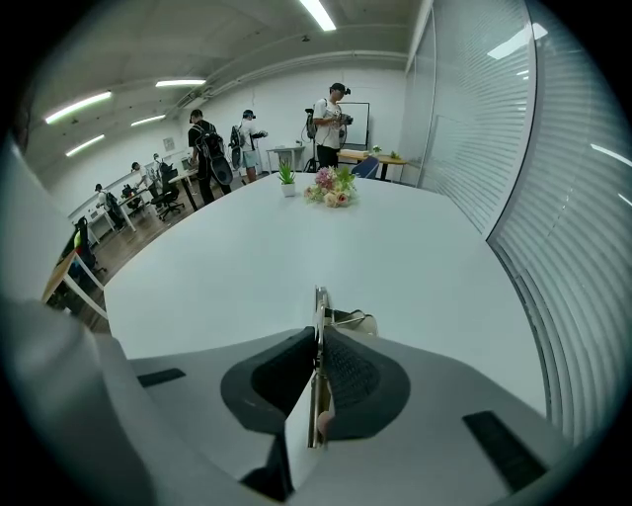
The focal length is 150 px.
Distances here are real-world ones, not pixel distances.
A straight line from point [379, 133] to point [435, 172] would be two hundred seventy centimetres long.
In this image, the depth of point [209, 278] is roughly twenty-three centimetres.
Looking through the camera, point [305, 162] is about three hundred sixty-one centimetres away.
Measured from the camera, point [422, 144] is one hundred four centimetres away.
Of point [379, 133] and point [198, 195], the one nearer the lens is point [379, 133].
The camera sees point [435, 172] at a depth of seventy-seven centimetres.
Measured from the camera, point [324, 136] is one hundred seventy-one centimetres away.
